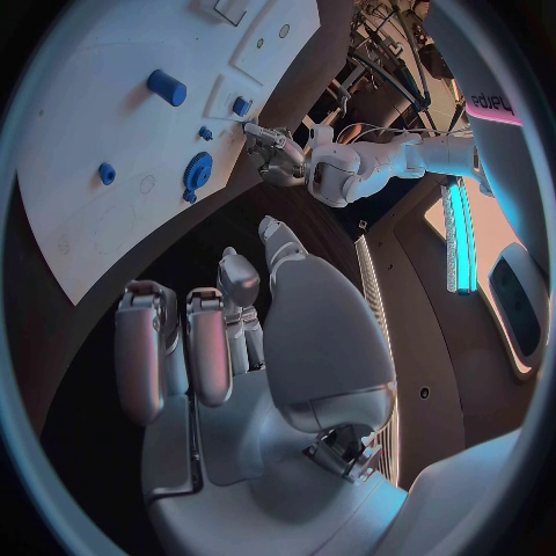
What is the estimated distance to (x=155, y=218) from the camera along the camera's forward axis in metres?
0.205

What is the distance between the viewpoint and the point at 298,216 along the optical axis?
1.534 m

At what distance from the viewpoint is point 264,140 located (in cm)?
24.6

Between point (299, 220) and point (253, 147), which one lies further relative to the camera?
point (299, 220)

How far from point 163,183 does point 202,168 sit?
6.8 cm

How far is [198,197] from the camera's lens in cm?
30.0

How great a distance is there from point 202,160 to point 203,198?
5.72 inches

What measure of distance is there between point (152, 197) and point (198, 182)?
8.2 cm

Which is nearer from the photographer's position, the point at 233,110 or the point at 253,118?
the point at 233,110

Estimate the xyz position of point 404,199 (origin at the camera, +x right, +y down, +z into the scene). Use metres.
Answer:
(2.332, -1.112, 2.068)

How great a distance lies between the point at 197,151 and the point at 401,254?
2.354 m

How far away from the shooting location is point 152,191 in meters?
0.163

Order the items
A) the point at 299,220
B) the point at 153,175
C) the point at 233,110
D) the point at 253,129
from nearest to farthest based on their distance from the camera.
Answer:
the point at 153,175 → the point at 233,110 → the point at 253,129 → the point at 299,220

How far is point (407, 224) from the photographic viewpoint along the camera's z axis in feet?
5.886

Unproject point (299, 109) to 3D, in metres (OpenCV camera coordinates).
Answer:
(0.093, -0.485, 0.433)

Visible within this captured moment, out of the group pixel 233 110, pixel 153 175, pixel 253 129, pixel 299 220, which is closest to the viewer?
pixel 153 175

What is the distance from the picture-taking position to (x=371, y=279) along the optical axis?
6.380 feet

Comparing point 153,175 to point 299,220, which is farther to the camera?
point 299,220

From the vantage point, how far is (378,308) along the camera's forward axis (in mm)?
1594

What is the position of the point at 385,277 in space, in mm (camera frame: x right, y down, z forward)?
(1461, -4, 1746)

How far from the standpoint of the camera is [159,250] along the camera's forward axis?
0.953 feet

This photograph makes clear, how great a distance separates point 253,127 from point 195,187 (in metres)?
0.137

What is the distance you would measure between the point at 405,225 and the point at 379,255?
0.586 m
